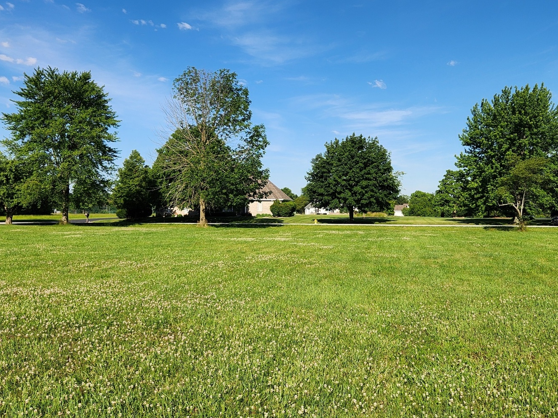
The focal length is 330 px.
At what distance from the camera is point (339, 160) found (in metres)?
45.0

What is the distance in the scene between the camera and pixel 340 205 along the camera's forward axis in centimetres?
4306

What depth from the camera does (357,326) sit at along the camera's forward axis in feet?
18.9

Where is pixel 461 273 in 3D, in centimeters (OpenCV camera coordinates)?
(584, 205, 1036)

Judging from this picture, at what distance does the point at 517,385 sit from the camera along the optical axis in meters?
3.79

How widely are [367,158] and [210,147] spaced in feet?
69.9

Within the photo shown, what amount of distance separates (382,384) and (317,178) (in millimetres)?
43319

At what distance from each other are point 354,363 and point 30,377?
4.01 meters

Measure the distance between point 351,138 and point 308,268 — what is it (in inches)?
1510

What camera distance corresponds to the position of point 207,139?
35.5 m

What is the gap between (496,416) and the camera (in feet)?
10.8

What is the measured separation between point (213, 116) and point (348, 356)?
33.3 m

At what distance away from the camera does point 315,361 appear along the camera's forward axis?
444 cm

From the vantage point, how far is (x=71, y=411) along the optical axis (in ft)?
11.3

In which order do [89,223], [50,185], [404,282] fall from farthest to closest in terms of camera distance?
[89,223], [50,185], [404,282]

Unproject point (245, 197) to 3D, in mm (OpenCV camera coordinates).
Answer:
(-3387, -1250, 34050)

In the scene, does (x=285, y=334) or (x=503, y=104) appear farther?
(x=503, y=104)

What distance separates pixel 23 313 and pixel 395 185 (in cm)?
4289

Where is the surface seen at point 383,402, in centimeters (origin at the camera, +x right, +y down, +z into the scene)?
(114, 210, 356)

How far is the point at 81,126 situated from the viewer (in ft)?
123

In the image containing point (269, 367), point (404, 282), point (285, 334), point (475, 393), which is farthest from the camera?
point (404, 282)

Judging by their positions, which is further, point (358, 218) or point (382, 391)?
point (358, 218)

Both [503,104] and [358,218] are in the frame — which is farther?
[358,218]
